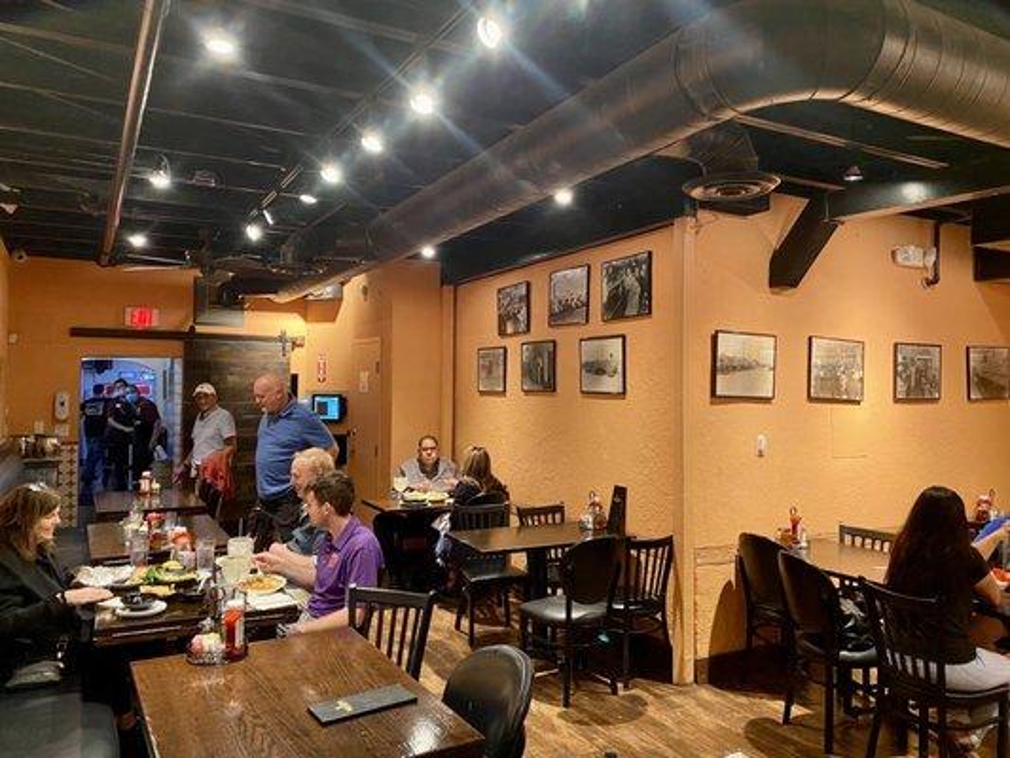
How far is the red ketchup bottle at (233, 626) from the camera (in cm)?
235.5
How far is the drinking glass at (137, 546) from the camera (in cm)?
351.0
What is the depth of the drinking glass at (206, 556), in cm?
332.2
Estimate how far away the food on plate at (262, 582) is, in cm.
309.0
